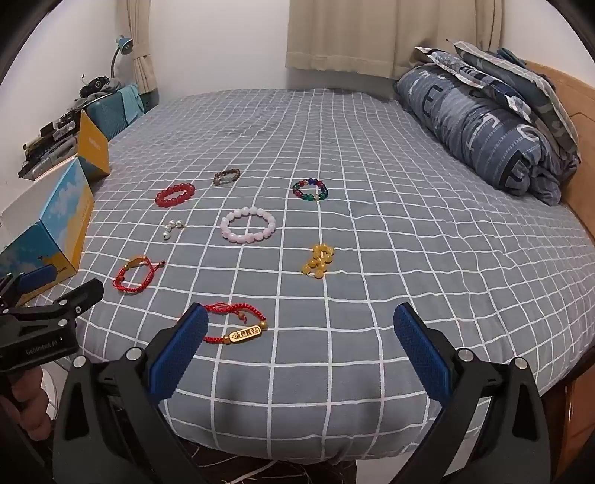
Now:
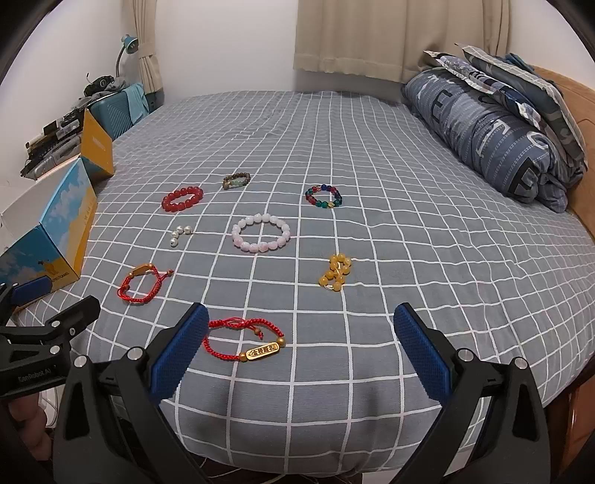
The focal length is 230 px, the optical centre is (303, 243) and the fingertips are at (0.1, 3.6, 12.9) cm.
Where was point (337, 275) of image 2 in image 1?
[320, 263]
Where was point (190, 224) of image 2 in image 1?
[182, 218]
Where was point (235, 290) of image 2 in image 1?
[222, 278]
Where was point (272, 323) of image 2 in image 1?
[254, 308]
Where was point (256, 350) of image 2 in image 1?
[239, 333]
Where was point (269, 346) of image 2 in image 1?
[251, 329]
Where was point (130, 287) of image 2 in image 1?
[125, 278]
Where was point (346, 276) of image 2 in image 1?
[328, 264]
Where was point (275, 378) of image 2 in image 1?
[256, 359]
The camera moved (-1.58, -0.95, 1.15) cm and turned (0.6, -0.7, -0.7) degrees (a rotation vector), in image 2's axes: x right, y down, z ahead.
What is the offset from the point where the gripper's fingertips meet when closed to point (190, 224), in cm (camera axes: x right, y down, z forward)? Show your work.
In image 1: (182, 218)
Lens distortion: too large to triangulate
Depth by eye ≈ 31.1 cm
Right of the camera ≈ -16.7 cm
Down from the camera ≈ -2.8 cm
From the fingertips = (right, down, depth) - fingertips = (-16.7, -2.8, 31.1) - (0.1, 3.6, 12.9) = (-16.8, -6.4, 18.2) cm
Between the fingers? no
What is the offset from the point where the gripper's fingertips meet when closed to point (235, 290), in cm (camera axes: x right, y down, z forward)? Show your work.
In image 1: (222, 278)
Lens distortion: small
With the camera's turn undone = (222, 278) rotated by (-0.6, 0.7, 0.7) degrees = (225, 279)
Shift in y = 279 - 290 = -11 px
Pixels from centre = 279 - 243 = 36 px
Depth = (focal length × move down - pixels from centre × move ahead) / shift = (230 × (-0.95) - 36 × 1.15) / (-11) = (-218.5 - 41.4) / (-11) = -259.9 / (-11) = 23.6 cm
Right of the camera ≈ -7.3 cm
Down from the camera ≈ 5.1 cm
From the fingertips = (right, down, depth) - fingertips = (-7.3, 5.1, 23.6) - (0.1, 3.6, 12.9) = (-7.4, 1.5, 10.7) cm
Between the fingers? no
